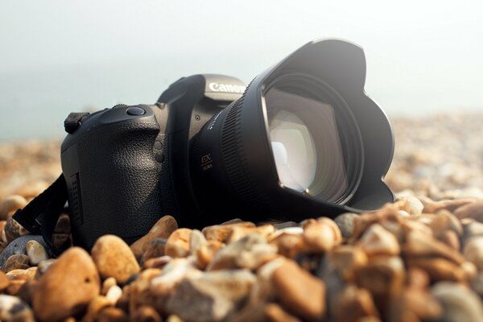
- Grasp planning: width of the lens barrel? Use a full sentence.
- Side to side, the width of the lens barrel is about 0.088 m.
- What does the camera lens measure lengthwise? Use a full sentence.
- The estimated length of the camera lens is 0.078 m.
